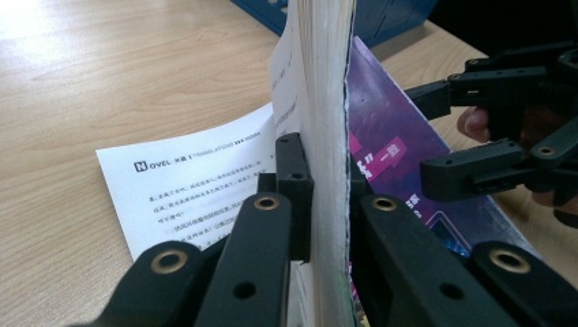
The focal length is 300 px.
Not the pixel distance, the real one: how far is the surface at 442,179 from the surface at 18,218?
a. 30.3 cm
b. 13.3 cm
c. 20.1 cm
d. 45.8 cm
c
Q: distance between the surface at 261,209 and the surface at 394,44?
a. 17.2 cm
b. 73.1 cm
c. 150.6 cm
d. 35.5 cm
d
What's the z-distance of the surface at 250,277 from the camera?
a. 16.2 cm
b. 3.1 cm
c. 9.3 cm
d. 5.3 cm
d
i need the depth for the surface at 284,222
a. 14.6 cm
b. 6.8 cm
b
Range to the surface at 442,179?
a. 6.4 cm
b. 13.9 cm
b
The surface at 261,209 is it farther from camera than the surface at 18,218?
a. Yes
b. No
b
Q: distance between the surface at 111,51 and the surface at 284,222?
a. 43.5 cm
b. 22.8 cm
b
